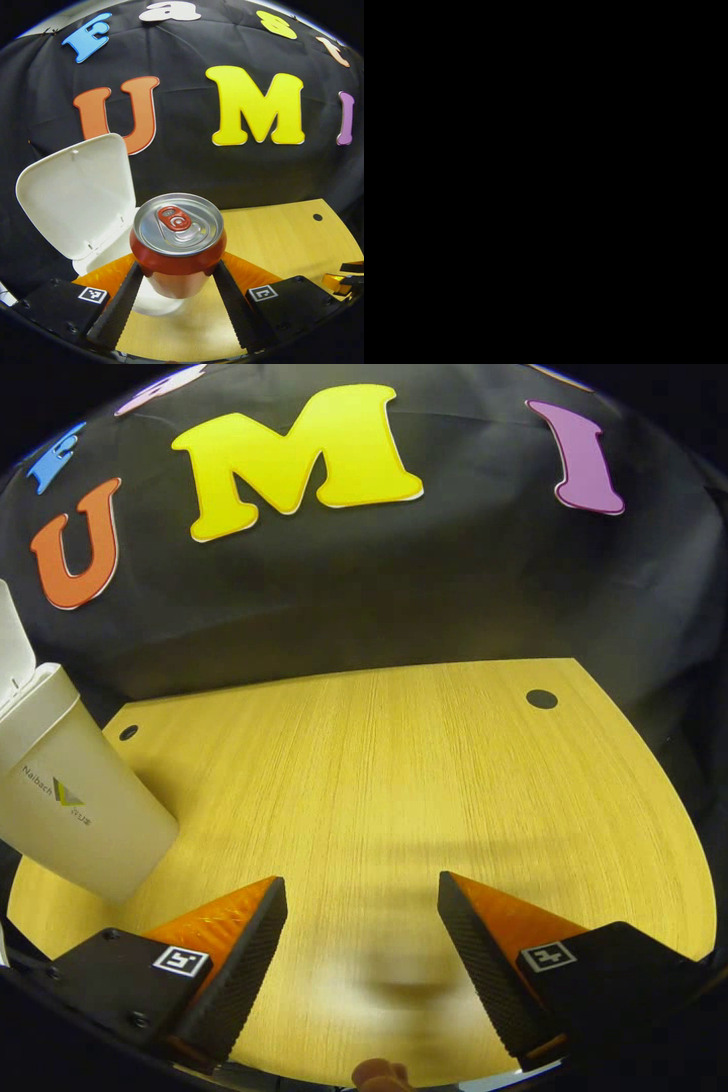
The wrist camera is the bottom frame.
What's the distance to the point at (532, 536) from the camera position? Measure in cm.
Roughly 37.5 cm.
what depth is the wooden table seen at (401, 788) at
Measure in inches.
Roughly 16.2 in.
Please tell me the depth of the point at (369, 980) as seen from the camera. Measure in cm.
Roughly 22.1 cm.
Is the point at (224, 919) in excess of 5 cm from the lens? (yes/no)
Yes.
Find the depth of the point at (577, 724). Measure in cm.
Roughly 44.5 cm.
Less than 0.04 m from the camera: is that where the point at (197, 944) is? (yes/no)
No.
